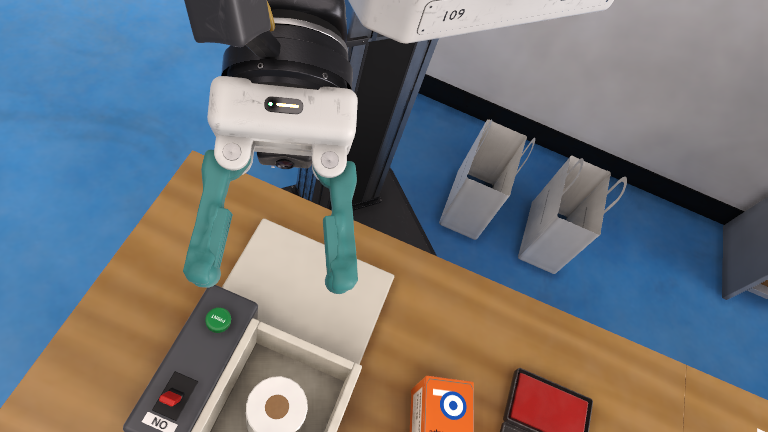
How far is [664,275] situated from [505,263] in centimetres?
62.3

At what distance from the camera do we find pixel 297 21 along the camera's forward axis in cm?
27.5

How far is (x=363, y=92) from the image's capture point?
1.154 metres

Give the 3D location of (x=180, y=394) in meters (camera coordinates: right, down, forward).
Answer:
(-0.213, 0.187, 0.578)

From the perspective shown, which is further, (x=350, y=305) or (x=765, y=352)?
(x=765, y=352)

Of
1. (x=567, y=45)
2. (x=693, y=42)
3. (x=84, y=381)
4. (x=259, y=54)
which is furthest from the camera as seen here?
(x=567, y=45)

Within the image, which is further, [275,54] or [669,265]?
[669,265]

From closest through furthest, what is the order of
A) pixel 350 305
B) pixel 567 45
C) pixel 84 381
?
pixel 84 381 → pixel 350 305 → pixel 567 45

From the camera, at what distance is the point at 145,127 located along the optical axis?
1.882m

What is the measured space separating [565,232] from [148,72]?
1.554 metres

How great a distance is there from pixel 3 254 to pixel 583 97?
1917mm

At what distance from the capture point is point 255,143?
29.8 cm

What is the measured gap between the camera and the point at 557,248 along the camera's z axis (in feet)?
5.925

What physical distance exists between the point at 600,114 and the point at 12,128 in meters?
1.996

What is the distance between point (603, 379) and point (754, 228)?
1.631m

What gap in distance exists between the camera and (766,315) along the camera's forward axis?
203.5cm

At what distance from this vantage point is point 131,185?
1.763 m

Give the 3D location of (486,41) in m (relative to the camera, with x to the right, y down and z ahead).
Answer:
(0.359, -0.611, 1.934)

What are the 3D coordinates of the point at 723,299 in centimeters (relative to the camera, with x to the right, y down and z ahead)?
(124.7, 30.7, 203.0)

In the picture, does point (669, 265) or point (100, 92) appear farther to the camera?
point (669, 265)

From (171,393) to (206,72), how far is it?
170.7 cm

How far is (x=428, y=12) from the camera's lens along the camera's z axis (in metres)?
0.639

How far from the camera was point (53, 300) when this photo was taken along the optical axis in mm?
1540
